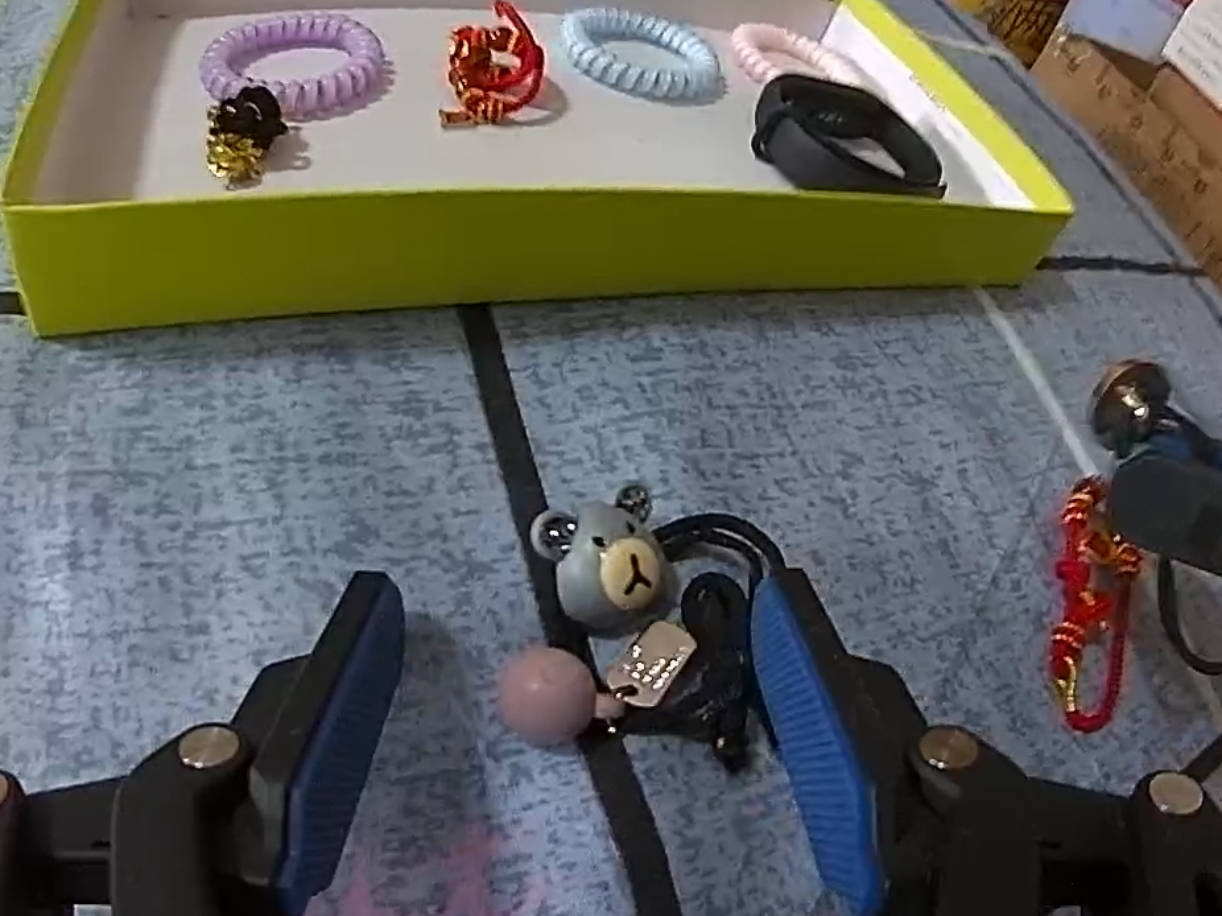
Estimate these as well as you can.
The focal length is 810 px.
Compared with the grey bear charm at <614, 568>, the red knot charm at <495, 73> is, in distance from the camera, farther.
the red knot charm at <495, 73> is the destination; in depth from the camera, the pink ball goes farther
Sliding the red knot charm at <495, 73> over to the grey bear charm at <614, 568> would move it in the image in this vertical direction: down.
The pink ball is the target; the vertical direction the lime-green tray at <535, 251> needs to travel in the image is down.
